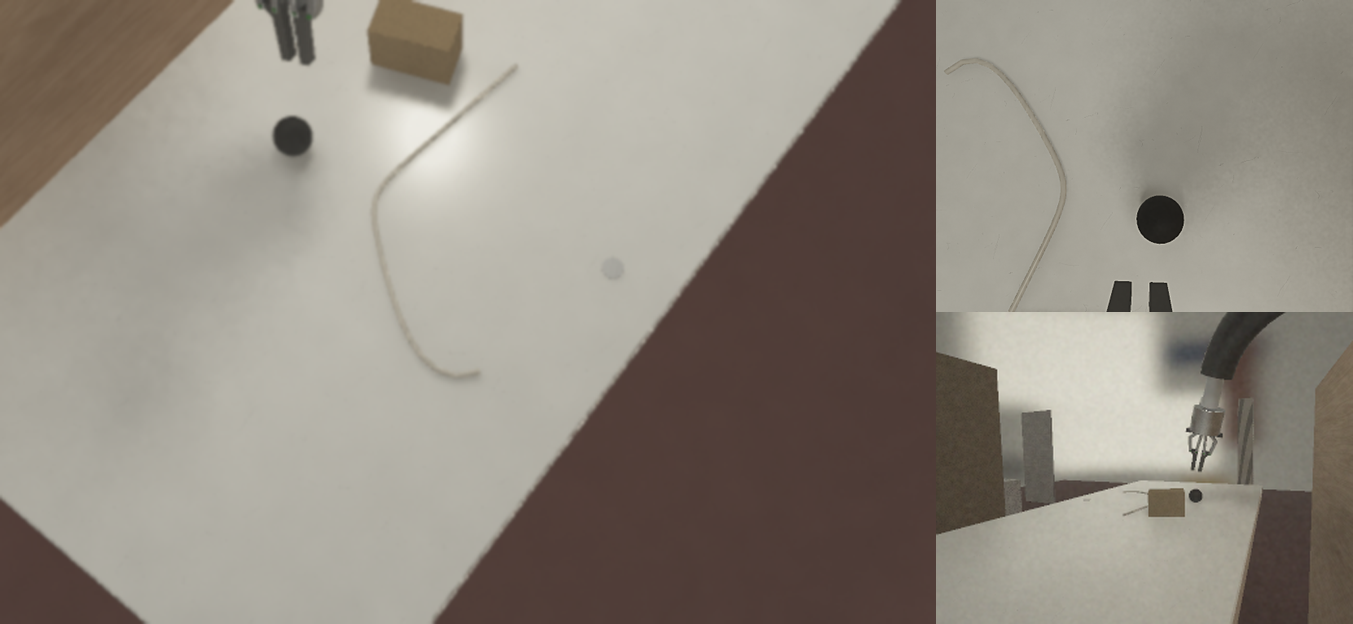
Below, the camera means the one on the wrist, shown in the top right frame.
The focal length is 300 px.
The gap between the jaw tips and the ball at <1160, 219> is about 7 cm.
